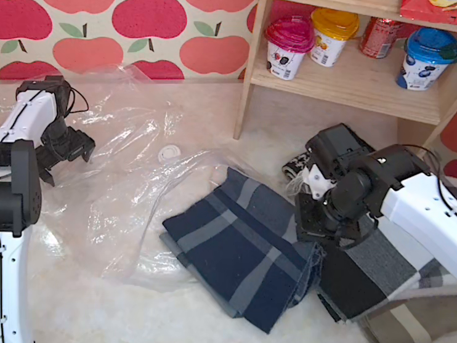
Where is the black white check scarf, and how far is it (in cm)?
(358, 278), 81.0 cm
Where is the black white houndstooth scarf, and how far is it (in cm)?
(363, 145), 105.0 cm
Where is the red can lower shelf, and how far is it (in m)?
(377, 40), 0.940 m
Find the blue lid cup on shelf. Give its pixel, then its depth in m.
(429, 52), 0.846 m
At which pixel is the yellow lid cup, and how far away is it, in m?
(331, 28), 0.891 m
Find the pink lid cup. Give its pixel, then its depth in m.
(288, 37), 0.871 m
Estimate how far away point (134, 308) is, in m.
0.856
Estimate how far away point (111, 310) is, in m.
0.852
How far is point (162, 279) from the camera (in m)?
0.898
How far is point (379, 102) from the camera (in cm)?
90.8
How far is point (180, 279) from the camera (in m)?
0.888
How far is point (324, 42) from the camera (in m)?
0.915
